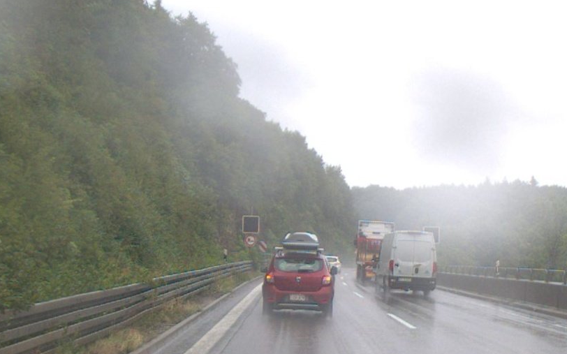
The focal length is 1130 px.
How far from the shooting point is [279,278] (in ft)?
85.7

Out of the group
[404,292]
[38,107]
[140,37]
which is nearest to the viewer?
[38,107]

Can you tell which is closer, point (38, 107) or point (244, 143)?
point (38, 107)

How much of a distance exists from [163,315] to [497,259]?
25429 mm

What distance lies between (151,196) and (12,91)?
1587cm

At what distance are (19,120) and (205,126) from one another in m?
48.6

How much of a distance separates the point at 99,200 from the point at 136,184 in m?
8.49

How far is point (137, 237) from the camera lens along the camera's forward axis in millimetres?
33904

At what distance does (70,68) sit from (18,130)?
1991 cm

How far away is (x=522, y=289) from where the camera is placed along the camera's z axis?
3924 cm

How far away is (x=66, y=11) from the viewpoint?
1935 inches

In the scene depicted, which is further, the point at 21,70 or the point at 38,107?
the point at 21,70

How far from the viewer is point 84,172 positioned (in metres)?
29.1

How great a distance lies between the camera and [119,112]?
4262 cm

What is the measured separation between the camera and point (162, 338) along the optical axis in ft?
57.0

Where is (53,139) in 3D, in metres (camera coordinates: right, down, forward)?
(-5.54, -0.86, 27.76)

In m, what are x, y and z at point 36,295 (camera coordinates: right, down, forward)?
(-2.51, 1.15, 11.61)

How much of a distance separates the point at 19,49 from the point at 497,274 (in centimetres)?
2191

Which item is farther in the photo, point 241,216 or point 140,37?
point 241,216

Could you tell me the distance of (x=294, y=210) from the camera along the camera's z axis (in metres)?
75.0

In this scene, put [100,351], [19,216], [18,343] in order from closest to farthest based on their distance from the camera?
1. [18,343]
2. [100,351]
3. [19,216]

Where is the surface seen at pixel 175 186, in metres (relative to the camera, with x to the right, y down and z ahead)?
(-4.07, 0.35, 43.01)

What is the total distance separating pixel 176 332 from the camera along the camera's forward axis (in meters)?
19.7
